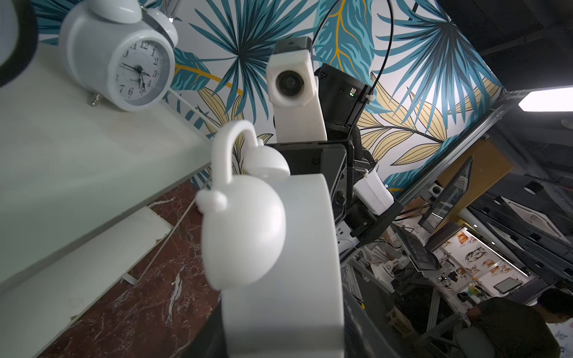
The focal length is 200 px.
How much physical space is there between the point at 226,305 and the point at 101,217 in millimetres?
120

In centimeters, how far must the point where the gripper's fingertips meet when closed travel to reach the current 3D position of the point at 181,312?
46.7

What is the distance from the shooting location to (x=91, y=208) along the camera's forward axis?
128 millimetres

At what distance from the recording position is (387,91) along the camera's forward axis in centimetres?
67.2

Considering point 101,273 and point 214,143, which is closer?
point 214,143

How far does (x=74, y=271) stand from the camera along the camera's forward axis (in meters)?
0.24

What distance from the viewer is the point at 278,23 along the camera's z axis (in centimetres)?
64.1

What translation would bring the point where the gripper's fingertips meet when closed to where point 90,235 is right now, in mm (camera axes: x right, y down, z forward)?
(-119, -18, 26)

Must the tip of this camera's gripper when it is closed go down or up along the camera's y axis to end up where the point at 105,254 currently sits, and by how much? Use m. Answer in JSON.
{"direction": "down", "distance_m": 0.046}

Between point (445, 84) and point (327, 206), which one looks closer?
point (327, 206)

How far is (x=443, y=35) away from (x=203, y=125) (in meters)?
0.84

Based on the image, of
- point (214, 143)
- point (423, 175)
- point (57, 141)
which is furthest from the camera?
point (423, 175)

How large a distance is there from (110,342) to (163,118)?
36.1cm

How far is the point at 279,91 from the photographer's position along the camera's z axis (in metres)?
0.16

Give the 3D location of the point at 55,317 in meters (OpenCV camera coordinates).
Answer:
(-0.234, 0.132, 0.203)

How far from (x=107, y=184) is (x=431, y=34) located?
2.801ft

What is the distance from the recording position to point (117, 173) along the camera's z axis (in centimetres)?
16.0

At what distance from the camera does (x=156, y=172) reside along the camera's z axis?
0.19 meters

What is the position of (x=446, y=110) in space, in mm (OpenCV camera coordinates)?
(547, -215, 680)

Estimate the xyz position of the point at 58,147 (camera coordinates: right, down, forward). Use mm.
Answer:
(-162, -20, 142)

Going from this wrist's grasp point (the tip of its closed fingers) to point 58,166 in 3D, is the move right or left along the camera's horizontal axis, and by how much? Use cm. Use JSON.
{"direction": "left", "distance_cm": 15.2}

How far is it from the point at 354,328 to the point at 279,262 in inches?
1.21

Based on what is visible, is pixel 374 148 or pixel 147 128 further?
pixel 374 148

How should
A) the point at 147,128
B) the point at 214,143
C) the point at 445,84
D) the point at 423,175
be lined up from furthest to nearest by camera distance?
1. the point at 423,175
2. the point at 445,84
3. the point at 147,128
4. the point at 214,143

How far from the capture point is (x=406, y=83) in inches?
26.00

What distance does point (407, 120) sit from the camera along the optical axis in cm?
69.6

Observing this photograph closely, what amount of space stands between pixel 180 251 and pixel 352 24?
0.81m
